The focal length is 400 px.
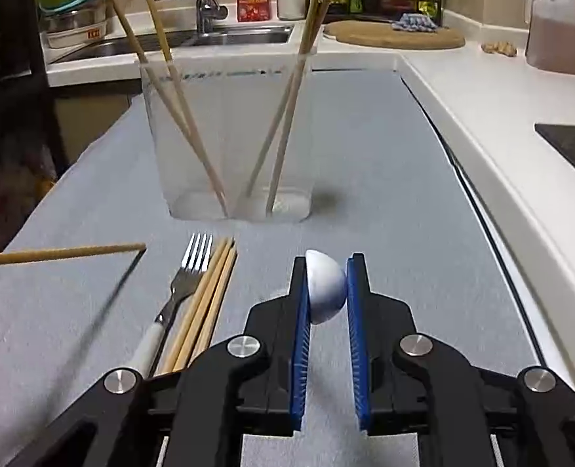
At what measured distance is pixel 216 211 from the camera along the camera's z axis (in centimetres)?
38.2

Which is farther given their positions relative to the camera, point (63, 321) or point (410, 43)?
point (410, 43)

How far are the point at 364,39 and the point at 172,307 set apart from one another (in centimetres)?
72.4

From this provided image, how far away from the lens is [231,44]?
1112 millimetres

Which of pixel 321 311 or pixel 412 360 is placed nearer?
pixel 412 360

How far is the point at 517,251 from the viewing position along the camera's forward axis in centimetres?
28.2

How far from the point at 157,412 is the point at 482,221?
34.9 centimetres

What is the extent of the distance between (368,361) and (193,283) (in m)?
0.25

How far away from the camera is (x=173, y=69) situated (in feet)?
0.99

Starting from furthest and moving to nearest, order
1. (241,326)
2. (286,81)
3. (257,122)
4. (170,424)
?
(257,122) > (286,81) > (241,326) > (170,424)

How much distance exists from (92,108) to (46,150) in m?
0.17

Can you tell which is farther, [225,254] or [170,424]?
[225,254]

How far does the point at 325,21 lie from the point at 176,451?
1.17 meters

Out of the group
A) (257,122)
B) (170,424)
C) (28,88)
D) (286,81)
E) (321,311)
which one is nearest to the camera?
(170,424)

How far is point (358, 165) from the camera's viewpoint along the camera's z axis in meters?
0.45

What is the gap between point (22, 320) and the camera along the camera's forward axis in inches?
10.90

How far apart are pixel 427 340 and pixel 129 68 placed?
870mm

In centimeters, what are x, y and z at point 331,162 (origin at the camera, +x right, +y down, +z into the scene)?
(5.1, -8.1, 45.9)

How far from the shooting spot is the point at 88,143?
35.23 inches

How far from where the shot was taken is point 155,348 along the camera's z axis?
0.26m

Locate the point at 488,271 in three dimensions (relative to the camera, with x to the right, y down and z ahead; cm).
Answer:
(16.1, 3.6, 29.8)

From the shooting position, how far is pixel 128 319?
0.28 meters

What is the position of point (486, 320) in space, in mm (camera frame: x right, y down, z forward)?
(139, 67, 260)
